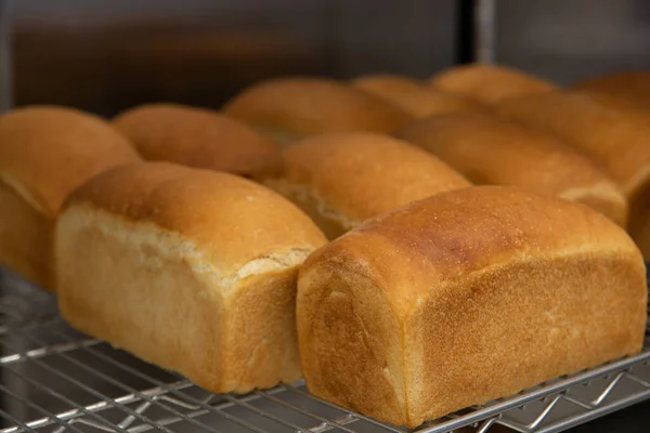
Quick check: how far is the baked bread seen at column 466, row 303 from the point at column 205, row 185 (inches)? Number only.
8.7
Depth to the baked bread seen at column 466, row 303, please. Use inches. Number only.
42.1
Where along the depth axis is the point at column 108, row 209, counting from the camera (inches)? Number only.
47.4
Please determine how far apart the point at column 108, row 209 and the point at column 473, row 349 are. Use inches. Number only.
11.9
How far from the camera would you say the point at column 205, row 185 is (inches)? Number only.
46.1
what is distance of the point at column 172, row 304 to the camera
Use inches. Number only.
45.0
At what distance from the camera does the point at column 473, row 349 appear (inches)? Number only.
42.3
